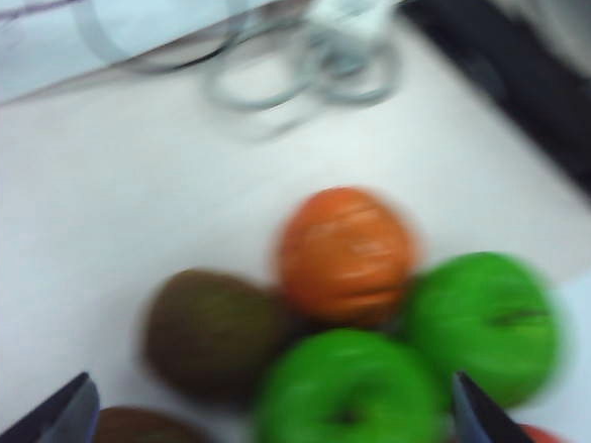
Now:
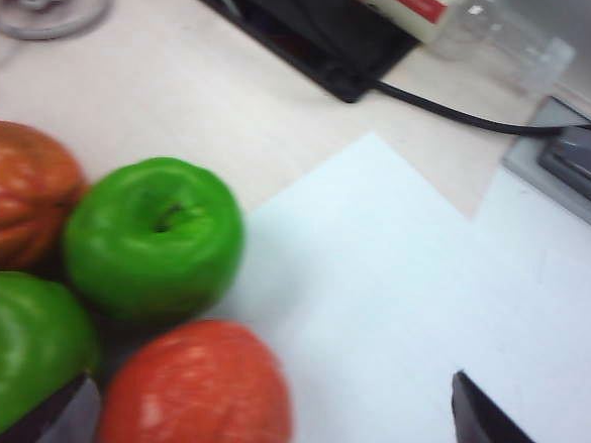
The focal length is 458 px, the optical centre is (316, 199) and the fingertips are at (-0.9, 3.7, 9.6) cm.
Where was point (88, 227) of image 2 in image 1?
[441, 307]
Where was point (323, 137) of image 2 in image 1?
[584, 246]
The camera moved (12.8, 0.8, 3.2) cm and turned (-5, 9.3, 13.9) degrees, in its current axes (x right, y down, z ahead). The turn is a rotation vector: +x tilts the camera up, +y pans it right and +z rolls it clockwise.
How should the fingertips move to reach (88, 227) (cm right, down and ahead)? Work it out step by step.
Same point in image 1: (441, 307)
Lens distortion: small
With the camera's turn undone = (441, 307) rotated by (5, -9.3, -13.9) degrees = (380, 240)
Disparity in x = 380 - 88 = 292 px
Pixels from centre = 380 - 316 = 64 px
Depth = (focal length * move right - pixels from centre * move ahead) / disparity = (458 * 12.8 - 64 * 3.2) / 292 = (5862.4 - 204.8) / 292 = 5657.6 / 292 = 19.4 cm
Right of the camera = (x - centre x) * depth / focal length = (88 - 316) * 19.4 / 458 = -9.7 cm
Down from the camera = (y - centre y) * depth / focal length = (227 - 199) * 19.4 / 458 = 1.2 cm
From the fingertips = (right, down, depth) - fingertips = (-9.7, 1.2, 19.4) - (-0.9, 3.7, 9.6) = (-8.8, -2.5, 9.8) cm
If I closed now, would that point be between the fingertips? no
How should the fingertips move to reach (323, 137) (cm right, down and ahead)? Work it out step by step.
Same point in image 1: (584, 246)
Lens distortion: small
With the camera's turn undone = (584, 246) rotated by (5, -9.3, -13.9) degrees = (491, 152)
Disparity in x = 491 - 323 = 168 px
Pixels from centre = 491 - 316 = 175 px
Depth = (focal length * move right - pixels from centre * move ahead) / disparity = (458 * 12.8 - 175 * 3.2) / 168 = (5862.4 - 560) / 168 = 5302.4 / 168 = 31.6 cm
Right of the camera = (x - centre x) * depth / focal length = (323 - 316) * 31.6 / 458 = 0.5 cm
Down from the camera = (y - centre y) * depth / focal length = (137 - 199) * 31.6 / 458 = -4.3 cm
From the fingertips = (right, down, depth) - fingertips = (0.5, -4.3, 31.6) - (-0.9, 3.7, 9.6) = (1.4, -8.0, 22.0) cm
If I closed now, would that point be between the fingertips? no
